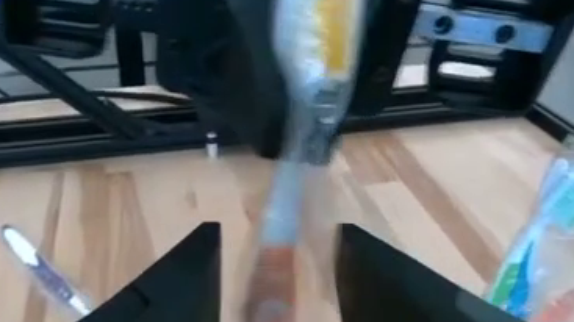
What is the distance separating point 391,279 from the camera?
0.264 ft

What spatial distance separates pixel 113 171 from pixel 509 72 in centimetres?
44.1

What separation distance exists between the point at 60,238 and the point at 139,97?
26.5 cm

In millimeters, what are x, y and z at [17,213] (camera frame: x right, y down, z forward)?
(-260, 51, 465)

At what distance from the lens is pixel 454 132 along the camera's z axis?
65.7 cm

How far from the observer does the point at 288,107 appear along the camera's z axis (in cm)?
9.7

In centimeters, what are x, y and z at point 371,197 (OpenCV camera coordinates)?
(8.4, 3.7, 53.1)

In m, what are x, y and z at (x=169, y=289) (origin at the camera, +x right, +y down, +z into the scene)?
(-0.017, 0.019, 0.072)

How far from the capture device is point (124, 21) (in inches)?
6.35

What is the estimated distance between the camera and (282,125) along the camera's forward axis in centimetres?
9.8

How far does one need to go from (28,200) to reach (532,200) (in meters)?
0.509

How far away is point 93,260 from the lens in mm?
423

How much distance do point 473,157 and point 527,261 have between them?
1.102 ft

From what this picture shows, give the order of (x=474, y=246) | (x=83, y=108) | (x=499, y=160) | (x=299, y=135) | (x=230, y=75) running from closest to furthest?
(x=299, y=135), (x=230, y=75), (x=474, y=246), (x=83, y=108), (x=499, y=160)

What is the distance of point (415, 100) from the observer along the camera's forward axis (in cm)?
69.0

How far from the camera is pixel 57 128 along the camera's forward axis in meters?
0.567

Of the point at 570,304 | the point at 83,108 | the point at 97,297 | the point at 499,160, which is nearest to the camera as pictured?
the point at 570,304

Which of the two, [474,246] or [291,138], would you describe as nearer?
[291,138]

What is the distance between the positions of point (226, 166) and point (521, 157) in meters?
0.341

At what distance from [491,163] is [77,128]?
47.8 centimetres

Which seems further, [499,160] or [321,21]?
[499,160]

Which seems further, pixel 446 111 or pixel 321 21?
pixel 446 111

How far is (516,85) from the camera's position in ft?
0.596
